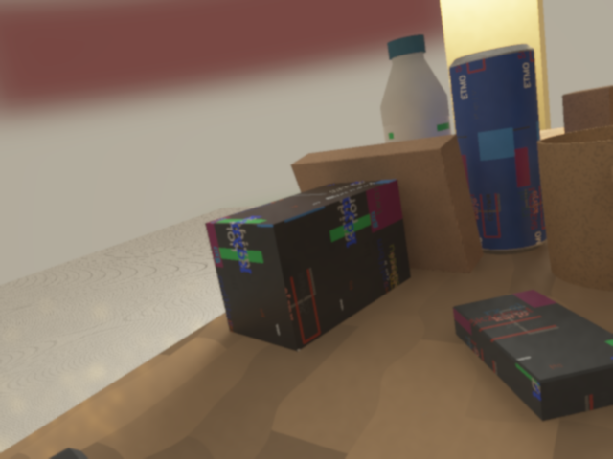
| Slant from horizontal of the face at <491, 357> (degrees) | 90 |
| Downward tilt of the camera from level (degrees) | 12 |
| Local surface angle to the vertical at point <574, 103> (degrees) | 0 |
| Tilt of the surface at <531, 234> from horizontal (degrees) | 90 |
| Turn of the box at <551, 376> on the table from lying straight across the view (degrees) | 84 |
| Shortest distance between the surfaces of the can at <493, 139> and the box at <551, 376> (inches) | 3.8 |
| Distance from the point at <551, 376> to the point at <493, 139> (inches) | 7.2 |
